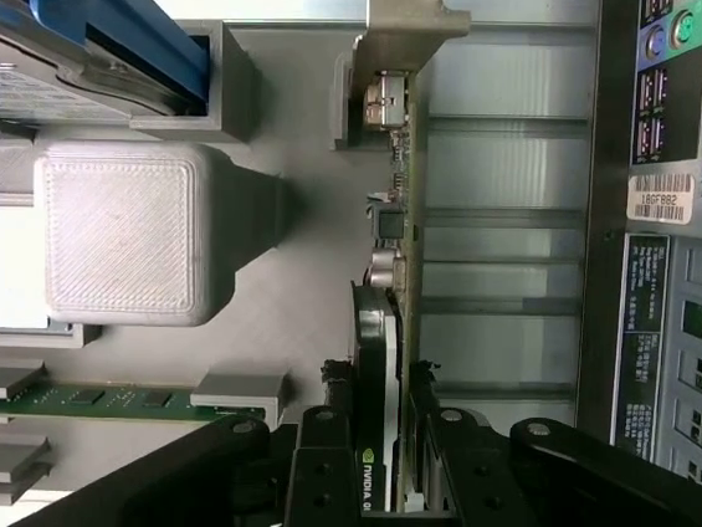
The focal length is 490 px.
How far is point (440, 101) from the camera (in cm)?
21.3
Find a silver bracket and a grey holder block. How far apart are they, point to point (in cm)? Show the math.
Silver bracket: pixel (410, 22), depth ≈ 9.0 cm
Grey holder block: pixel (216, 390), depth ≈ 20.0 cm
Difference across the image ≈ 12.1 cm
Depth difference = 20.0 - 9.0 = 11.0 cm
Total distance = √(difference across the image² + depth difference²) = √(12.1² + 11.0²) = 16.4 cm
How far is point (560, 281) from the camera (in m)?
0.22
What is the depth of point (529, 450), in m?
0.10
